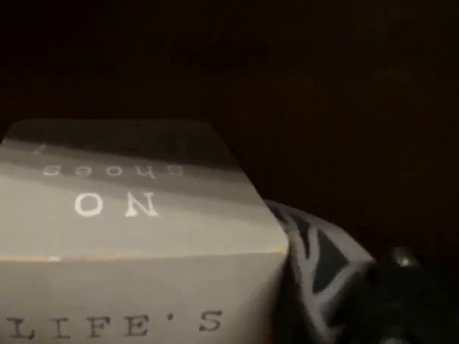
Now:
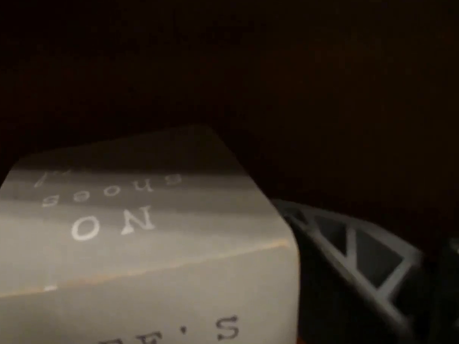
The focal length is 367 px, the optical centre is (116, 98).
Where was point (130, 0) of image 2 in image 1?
[112, 27]
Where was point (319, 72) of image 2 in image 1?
[278, 97]
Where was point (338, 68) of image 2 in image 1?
[295, 94]
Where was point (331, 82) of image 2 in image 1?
[288, 106]
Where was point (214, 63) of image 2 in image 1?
[185, 87]
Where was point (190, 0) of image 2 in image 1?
[164, 30]
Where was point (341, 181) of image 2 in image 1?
[300, 197]
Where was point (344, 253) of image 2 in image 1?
on the gripper
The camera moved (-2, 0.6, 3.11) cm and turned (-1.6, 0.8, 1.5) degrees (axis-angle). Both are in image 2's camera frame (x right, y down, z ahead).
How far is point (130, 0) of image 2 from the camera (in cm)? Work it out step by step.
Same point in image 1: (112, 27)
Lens distortion: small
Without the rotation = (112, 27) rotated by (1.6, -0.8, -1.5) degrees = (105, 16)
Parallax in x = 105 − 130 = -25 px
Pixels from centre = 105 − 116 = -11 px
Depth = (focal length × move right − pixels from centre × move ahead) / parallax = (367 × (-2) − (-11) × 3.11) / (-25) = (-734 − (-34.21)) / (-25) = -699.79 / (-25) = 28.0 cm
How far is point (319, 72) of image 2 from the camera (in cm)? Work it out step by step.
Same point in image 1: (278, 97)
Lens distortion: too large to triangulate
Estimated depth ≈ 23.8 cm
